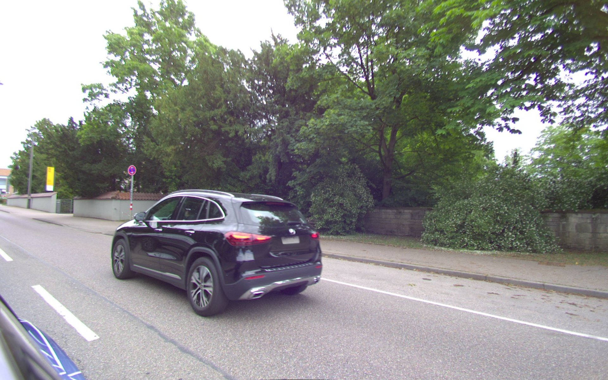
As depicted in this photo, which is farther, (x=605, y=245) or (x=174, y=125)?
(x=174, y=125)

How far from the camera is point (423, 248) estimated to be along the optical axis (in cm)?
1062

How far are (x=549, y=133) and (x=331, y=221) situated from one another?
58207mm

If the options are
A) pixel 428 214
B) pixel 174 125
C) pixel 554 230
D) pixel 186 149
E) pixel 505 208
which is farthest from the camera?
pixel 186 149

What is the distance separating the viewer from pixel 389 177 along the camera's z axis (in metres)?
16.0

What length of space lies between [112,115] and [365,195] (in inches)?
683

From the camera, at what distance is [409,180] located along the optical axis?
57.0 ft

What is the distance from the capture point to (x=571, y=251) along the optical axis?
10.2m

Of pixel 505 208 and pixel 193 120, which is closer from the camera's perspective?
pixel 505 208

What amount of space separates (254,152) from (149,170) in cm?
1087

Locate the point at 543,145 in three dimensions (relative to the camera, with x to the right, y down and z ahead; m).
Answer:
(36.87, -6.36, 47.71)

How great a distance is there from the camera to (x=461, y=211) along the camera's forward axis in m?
10.5

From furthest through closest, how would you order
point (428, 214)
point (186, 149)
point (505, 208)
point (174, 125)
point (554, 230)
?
point (186, 149) → point (174, 125) → point (428, 214) → point (554, 230) → point (505, 208)

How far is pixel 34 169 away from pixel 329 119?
5473 cm

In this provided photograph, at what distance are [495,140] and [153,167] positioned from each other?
78.8 ft

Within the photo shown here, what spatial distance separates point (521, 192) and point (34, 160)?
61906 mm

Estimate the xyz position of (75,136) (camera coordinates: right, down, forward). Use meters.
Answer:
(-16.20, -3.67, 22.86)

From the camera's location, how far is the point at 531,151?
49.2 metres

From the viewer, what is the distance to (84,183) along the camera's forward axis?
78.1 feet

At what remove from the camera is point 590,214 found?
10.5 metres

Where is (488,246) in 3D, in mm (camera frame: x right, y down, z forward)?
(5982, 1754, 9974)

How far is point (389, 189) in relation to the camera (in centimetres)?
1592

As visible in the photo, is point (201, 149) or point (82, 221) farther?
point (82, 221)
